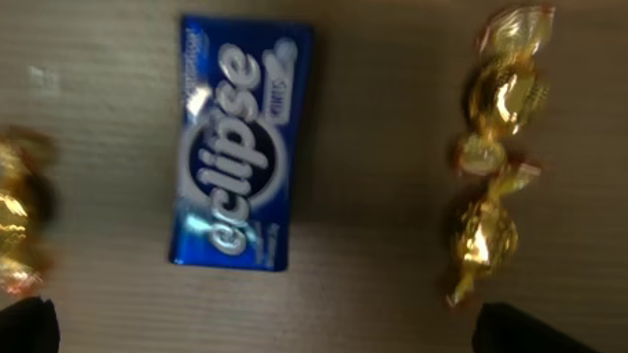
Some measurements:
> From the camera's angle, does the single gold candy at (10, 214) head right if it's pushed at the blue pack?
Yes.
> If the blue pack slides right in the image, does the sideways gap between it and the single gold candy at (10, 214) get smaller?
No.
